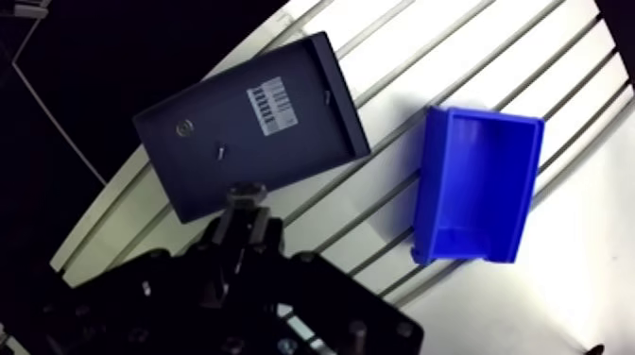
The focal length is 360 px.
| depth at the blue bin | 36.6 centimetres. |
| the dark rectangular tray measured width | 12.8 centimetres. |
| the blue bin near [481, 144] ↔ the dark rectangular tray near [261, 126] distance | 23.7 centimetres. |
| the dark rectangular tray camera depth | 35.7 centimetres. |
